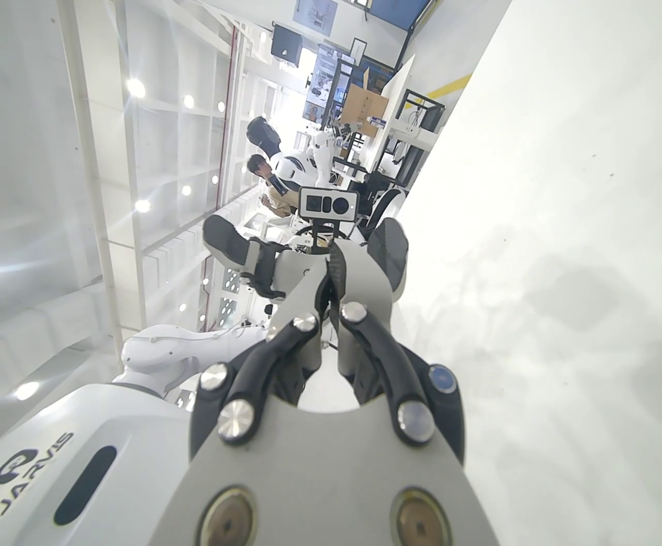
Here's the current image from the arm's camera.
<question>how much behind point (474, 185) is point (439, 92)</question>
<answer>~1.83 m.</answer>
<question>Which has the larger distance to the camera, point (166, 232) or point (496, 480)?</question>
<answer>Point (166, 232).</answer>
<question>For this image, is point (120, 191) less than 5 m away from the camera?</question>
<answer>Yes.</answer>
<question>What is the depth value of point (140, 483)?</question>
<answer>~0.29 m.</answer>
